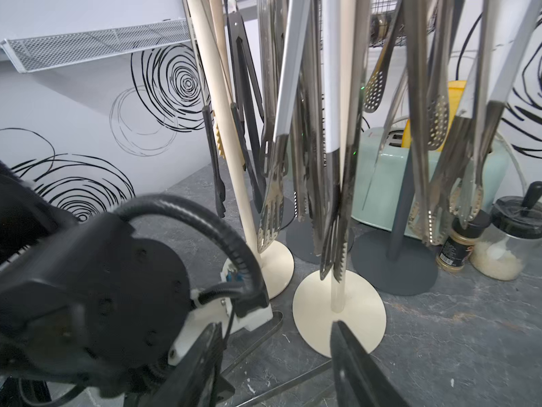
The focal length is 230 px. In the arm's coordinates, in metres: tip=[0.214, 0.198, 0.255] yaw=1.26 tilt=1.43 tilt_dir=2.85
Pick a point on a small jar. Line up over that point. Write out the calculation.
Small jar: pixel (517, 232)
Spot straight below the gripper: below the image
Error right in the image ≈ 0.306 m
Error up in the image ≈ 0.188 m
Image right, in the arm's axes = (cos(yaw), sin(yaw)) = (cos(1.26), sin(1.26)) = (0.306, 0.952)
Image up, in the arm's axes = (-sin(yaw), cos(yaw)) = (-0.952, 0.306)
Move = error right × image right + error up × image up = 0.306 × (0.306, 0.952) + 0.188 × (-0.952, 0.306) = (-0.085, 0.349) m
Goal = tip + move = (0.214, 0.198) + (-0.085, 0.349) = (0.129, 0.547) m
Distance to move = √((-0.085)² + 0.349²) = 0.359 m
Lined up already (within 0.02 m)? 0.359 ≥ 0.02, so no
